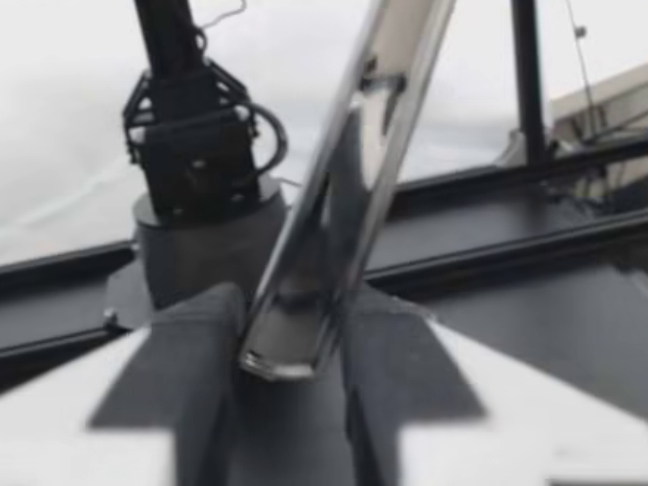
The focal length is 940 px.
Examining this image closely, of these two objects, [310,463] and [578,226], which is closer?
[310,463]

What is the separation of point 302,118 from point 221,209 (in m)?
0.334

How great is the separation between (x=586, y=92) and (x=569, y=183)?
248 millimetres

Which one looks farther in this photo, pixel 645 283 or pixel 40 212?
pixel 40 212

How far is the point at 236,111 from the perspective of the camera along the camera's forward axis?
0.656 m

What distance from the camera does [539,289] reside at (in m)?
0.712

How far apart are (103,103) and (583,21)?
701mm

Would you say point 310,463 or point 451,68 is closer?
point 310,463

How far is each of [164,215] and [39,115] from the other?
34.4 cm

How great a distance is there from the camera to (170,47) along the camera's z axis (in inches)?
24.15

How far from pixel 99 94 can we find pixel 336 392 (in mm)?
517

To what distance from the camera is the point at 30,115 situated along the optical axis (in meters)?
0.975

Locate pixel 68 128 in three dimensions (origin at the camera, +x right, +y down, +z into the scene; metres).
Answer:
(-0.273, -0.122, 1.000)

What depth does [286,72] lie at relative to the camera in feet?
3.274

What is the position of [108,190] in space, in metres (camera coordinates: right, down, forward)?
(-0.236, -0.057, 1.026)

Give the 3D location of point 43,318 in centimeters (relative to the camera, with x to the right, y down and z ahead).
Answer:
(-24.1, 6.5, 80.2)

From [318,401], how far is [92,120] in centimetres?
51.4

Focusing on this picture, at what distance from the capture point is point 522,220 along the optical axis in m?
0.823

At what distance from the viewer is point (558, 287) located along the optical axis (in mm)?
710

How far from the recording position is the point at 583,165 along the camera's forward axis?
0.902 metres

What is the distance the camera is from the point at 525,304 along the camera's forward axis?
697 mm
